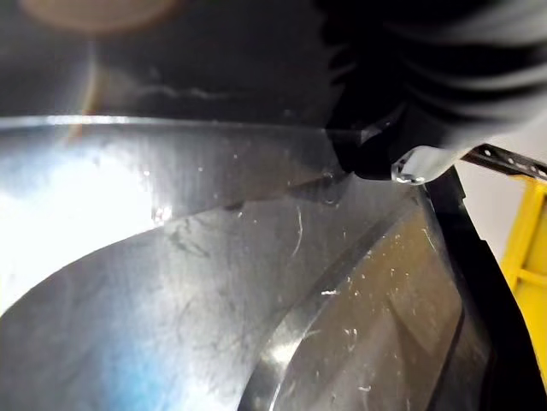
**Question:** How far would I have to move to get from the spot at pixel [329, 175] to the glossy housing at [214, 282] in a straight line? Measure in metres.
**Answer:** 0.056

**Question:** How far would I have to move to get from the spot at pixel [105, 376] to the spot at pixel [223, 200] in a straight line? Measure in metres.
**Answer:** 0.042

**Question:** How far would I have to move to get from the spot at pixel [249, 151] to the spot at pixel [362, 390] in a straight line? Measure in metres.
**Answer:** 0.088

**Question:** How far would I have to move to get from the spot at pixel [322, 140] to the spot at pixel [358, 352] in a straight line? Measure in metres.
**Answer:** 0.073

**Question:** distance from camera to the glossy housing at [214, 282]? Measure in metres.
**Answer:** 0.057

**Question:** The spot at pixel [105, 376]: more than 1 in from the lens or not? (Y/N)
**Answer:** Y

